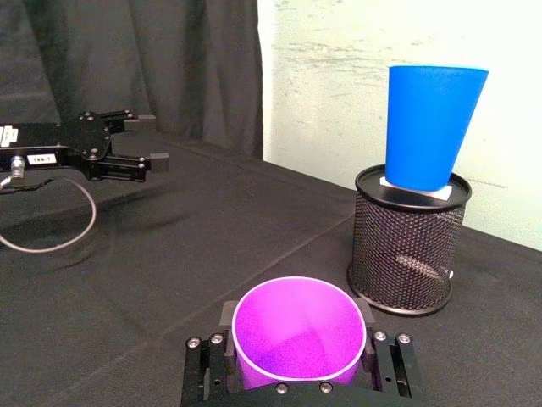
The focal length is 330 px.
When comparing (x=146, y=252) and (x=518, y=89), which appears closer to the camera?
(x=146, y=252)

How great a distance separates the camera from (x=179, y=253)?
1.151ft

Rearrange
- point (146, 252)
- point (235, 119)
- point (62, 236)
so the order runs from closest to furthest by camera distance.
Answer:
point (146, 252)
point (62, 236)
point (235, 119)

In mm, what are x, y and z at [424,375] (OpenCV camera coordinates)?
(102, 113, 219)

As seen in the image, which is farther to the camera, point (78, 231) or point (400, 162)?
point (78, 231)

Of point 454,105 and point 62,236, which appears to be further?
point 62,236

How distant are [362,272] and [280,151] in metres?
0.752

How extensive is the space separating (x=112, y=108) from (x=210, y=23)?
0.314 m

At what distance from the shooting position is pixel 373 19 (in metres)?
0.681

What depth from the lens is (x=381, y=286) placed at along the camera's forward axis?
0.265 m

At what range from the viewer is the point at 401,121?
0.746ft

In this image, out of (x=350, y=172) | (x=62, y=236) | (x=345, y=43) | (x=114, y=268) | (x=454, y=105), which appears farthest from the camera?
(x=350, y=172)

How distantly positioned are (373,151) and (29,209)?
67.0cm

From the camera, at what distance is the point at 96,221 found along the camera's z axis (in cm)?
41.5

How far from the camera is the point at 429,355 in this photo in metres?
0.232

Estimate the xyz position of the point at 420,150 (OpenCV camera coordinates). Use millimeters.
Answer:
(102, -36, 226)

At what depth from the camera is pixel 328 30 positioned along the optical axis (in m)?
0.760

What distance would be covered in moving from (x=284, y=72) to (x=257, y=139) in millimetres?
195

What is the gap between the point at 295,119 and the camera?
91.5cm

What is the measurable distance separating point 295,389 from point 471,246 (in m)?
0.326

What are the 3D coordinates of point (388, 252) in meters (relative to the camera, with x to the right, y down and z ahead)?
(0.088, 0.036, 0.249)

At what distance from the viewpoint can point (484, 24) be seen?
0.554 metres

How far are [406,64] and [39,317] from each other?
71.1cm
